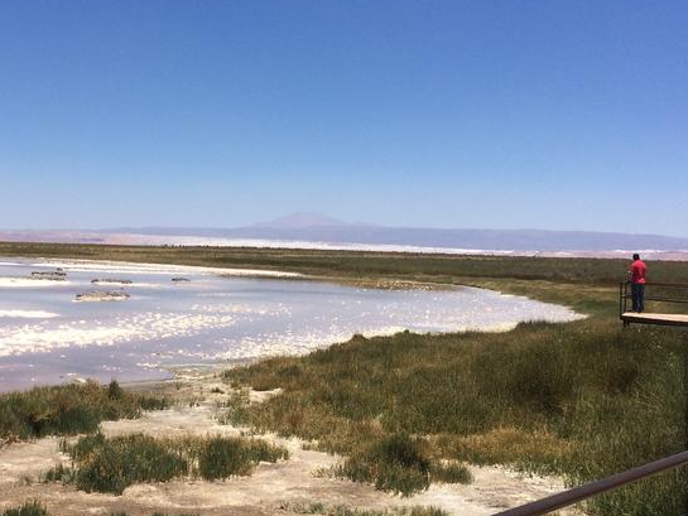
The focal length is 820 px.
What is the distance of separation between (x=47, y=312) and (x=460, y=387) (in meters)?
23.7

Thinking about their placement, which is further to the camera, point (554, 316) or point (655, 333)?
point (554, 316)

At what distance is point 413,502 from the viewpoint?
1114 centimetres

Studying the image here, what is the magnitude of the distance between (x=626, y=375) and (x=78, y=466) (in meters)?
12.4

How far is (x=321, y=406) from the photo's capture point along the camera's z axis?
17434mm

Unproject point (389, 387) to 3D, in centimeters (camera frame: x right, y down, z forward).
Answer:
(99, 297, 1903)

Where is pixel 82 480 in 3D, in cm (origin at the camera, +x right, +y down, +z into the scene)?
(-367, 313, 1124)

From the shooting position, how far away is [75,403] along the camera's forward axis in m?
16.1

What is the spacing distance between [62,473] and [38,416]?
358 cm

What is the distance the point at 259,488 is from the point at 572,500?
29.9ft

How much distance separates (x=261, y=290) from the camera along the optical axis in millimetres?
56907

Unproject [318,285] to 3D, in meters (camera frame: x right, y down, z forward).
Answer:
(-2.11, 2.23, 65.28)

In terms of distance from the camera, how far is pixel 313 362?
23382 mm

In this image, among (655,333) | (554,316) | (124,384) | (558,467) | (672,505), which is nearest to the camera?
(672,505)

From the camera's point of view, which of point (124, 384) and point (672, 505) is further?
point (124, 384)

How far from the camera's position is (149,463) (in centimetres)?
1208

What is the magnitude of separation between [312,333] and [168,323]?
21.1 feet

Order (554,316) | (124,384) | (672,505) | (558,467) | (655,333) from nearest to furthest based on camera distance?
(672,505)
(558,467)
(124,384)
(655,333)
(554,316)

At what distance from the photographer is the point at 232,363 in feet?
80.5

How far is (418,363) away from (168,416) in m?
7.89

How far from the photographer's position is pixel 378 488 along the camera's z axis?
11760 mm

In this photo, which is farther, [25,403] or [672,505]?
[25,403]

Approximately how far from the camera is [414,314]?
42870mm
